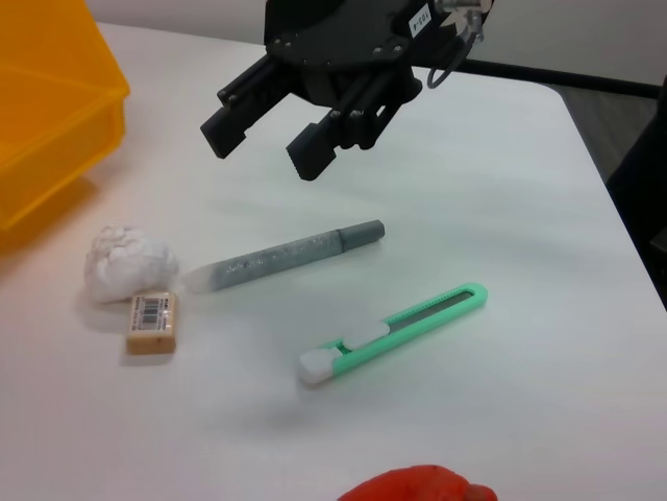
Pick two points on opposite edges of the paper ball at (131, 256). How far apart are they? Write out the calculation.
Real span ≈ 3.7 cm
Opposite edges: (131, 227), (131, 296)
Span in pixels = 296 - 227 = 69 px
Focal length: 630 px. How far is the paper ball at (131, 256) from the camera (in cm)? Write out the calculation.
Depth = focal length · real span / span in pixels = 630 · 3.7 / 69 = 33.8 cm
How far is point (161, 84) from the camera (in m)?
0.552
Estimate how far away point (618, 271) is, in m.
0.404
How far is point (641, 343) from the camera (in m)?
0.352
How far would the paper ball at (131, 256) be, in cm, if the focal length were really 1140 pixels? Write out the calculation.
Depth = focal length · real span / span in pixels = 1140 · 3.7 / 69 = 61.1 cm
